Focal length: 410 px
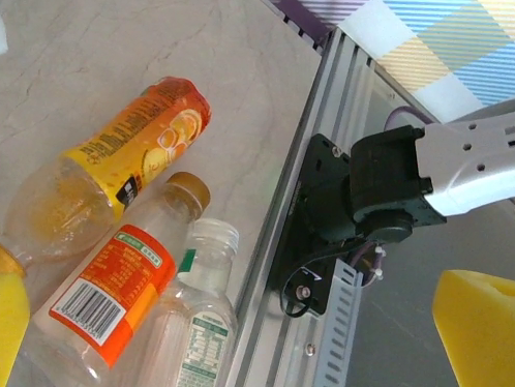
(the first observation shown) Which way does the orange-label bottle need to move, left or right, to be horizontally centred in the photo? right
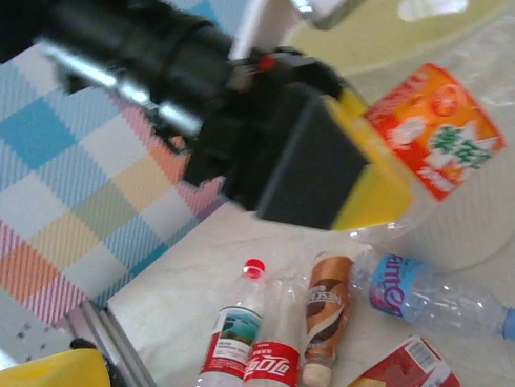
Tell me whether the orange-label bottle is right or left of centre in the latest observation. right
